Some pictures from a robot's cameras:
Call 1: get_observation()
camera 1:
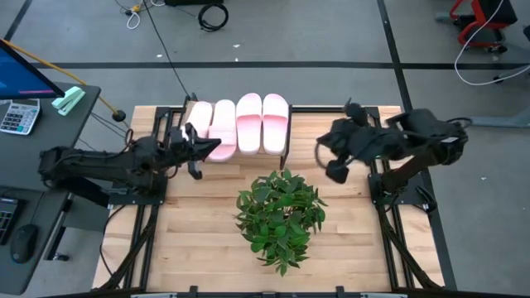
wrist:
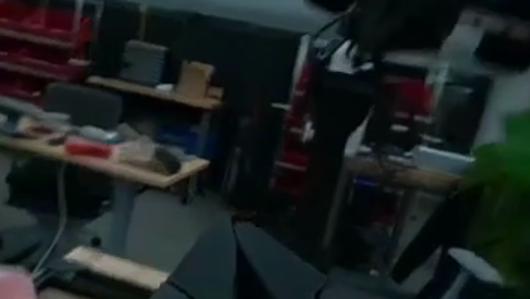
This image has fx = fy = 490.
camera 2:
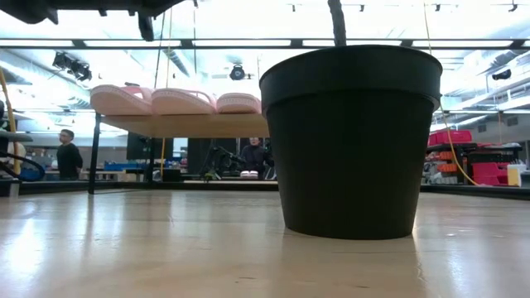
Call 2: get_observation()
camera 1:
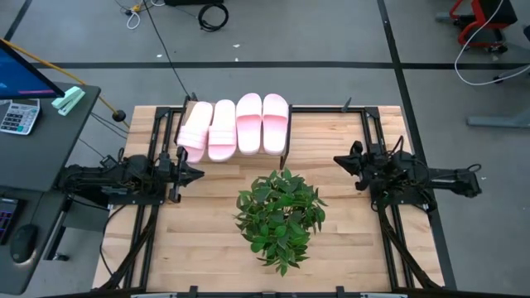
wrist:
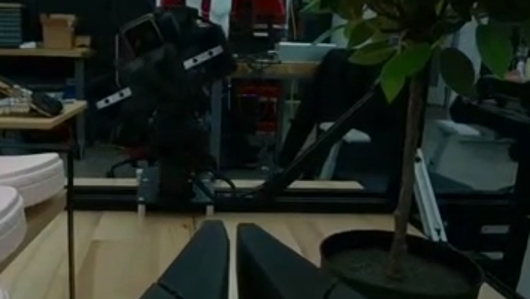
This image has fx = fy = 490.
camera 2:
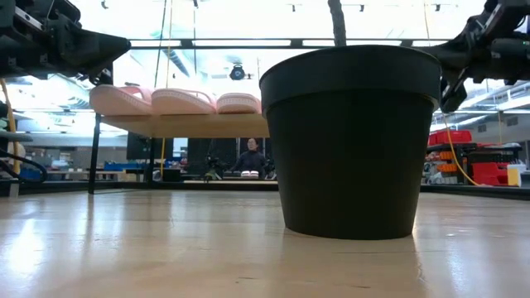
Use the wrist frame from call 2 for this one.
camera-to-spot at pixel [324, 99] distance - 7.8 feet
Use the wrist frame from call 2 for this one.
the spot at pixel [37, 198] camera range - 1.0 feet
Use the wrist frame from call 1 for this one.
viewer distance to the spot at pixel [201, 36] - 15.7 feet
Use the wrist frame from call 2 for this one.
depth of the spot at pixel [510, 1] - 0.9 feet
